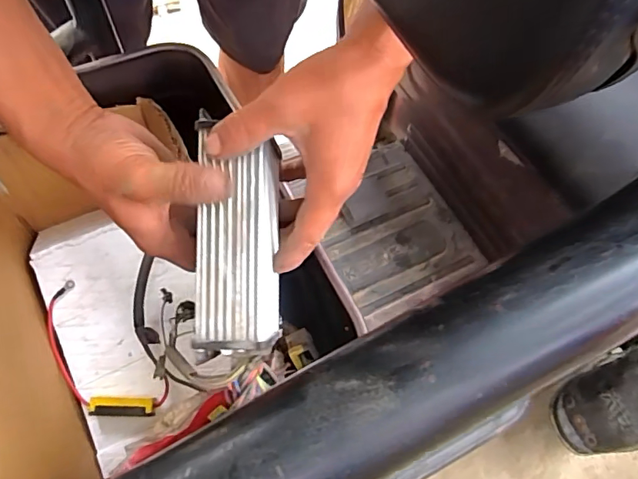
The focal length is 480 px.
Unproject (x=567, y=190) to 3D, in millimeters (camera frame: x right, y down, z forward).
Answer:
(210, -41, 410)

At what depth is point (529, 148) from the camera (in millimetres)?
448

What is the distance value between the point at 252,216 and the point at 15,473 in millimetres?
278

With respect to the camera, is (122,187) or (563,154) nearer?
(122,187)

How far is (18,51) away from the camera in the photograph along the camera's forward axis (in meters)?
0.302

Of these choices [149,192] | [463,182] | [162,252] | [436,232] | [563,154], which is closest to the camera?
[149,192]

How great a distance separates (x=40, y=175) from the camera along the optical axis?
54.3 cm

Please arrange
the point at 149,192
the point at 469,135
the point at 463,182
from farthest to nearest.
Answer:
the point at 463,182, the point at 469,135, the point at 149,192

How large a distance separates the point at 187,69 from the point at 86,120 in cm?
20.9

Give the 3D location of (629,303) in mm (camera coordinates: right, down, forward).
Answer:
(66, 14, 103)

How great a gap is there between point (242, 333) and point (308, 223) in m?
0.082

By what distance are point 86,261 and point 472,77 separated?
1.669 ft

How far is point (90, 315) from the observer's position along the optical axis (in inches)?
21.53

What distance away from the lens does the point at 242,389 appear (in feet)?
1.100

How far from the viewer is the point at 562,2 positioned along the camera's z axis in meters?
0.140

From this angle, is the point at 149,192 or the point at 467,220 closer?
the point at 149,192

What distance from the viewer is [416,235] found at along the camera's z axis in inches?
29.45

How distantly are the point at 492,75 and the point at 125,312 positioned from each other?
1.624ft

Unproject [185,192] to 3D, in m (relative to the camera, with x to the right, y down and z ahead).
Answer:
(-0.082, -0.029, 0.298)

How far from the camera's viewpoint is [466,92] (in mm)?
181

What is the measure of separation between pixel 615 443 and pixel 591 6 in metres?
0.607

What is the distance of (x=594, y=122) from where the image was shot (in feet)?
1.320

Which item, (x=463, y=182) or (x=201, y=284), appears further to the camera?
(x=463, y=182)
